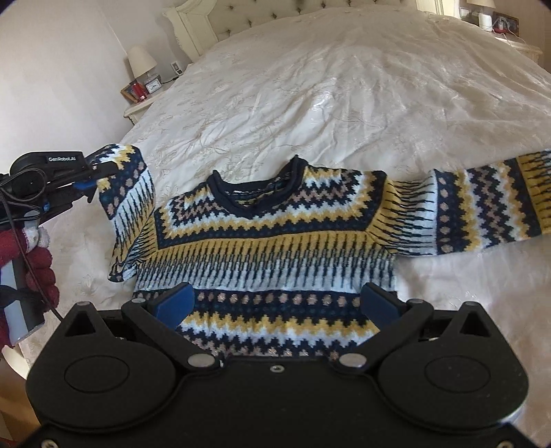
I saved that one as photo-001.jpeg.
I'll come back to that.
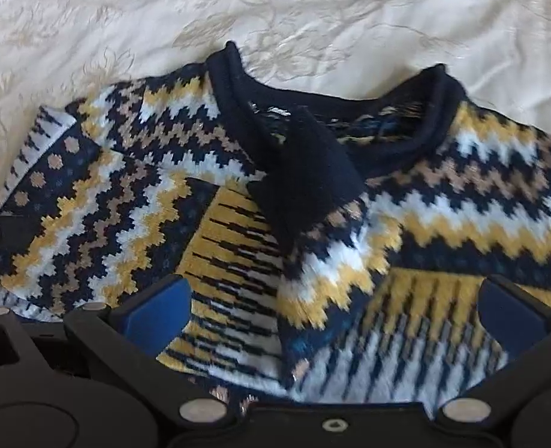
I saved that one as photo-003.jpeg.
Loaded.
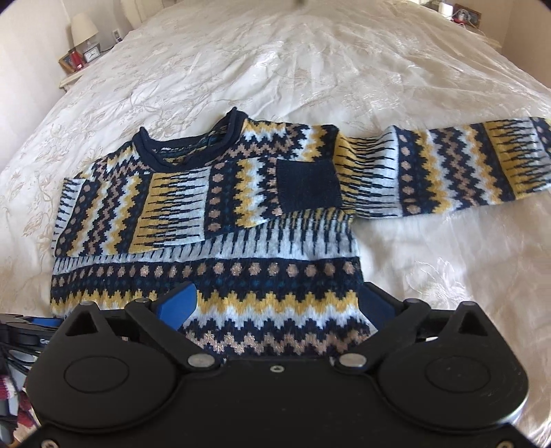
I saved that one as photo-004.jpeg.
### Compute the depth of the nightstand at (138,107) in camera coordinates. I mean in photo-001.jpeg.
151.9 cm

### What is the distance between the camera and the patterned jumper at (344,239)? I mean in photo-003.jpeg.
22.5 cm

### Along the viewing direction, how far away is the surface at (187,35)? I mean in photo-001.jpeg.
135.6 cm

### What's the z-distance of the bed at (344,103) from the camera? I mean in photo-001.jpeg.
51.4 cm

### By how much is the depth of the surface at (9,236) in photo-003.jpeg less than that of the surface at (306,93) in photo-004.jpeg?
11.5 cm

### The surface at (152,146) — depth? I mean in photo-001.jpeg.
70.6 cm

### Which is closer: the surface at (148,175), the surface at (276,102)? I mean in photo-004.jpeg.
the surface at (148,175)

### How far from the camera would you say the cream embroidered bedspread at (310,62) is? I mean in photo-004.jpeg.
45.7 cm

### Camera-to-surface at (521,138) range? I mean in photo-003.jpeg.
25.9 cm

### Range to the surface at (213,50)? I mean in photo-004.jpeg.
56.7 cm

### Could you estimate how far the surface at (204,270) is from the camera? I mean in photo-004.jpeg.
23.1 cm

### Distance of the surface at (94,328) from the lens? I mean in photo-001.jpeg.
6.4 cm

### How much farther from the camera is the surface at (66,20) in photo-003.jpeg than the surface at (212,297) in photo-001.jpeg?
9.9 cm

